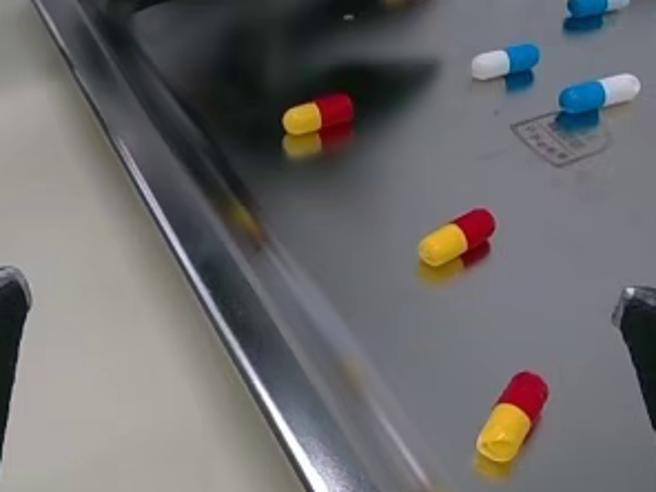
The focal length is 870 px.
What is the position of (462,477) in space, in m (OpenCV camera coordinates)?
(0.023, 0.041, 0.156)

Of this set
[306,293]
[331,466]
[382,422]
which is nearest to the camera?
[331,466]

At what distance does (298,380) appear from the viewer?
145mm

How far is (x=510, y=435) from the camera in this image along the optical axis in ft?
0.52

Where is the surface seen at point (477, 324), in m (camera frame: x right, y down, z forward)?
(0.031, 0.016, 0.183)

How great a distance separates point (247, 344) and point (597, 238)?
0.10m

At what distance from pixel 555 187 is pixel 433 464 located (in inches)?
3.47

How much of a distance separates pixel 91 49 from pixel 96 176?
0.111 feet

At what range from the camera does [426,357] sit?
0.575 feet

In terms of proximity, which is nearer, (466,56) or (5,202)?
(5,202)

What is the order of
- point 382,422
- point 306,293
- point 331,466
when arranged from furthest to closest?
point 306,293 > point 382,422 > point 331,466

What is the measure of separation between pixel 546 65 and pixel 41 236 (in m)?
0.15

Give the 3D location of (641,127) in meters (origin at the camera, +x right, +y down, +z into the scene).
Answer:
(0.082, -0.031, 0.234)

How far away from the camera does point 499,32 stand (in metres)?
0.27

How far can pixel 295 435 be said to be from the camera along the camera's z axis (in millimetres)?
136

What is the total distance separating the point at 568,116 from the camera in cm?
23.7

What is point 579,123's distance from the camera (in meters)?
0.23

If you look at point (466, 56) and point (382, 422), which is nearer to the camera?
point (382, 422)

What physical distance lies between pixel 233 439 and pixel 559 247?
0.293 ft

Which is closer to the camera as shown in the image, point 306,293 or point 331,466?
point 331,466

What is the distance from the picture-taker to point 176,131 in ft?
0.75

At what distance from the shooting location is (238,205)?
21.0 cm

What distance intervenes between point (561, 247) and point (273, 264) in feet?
0.22
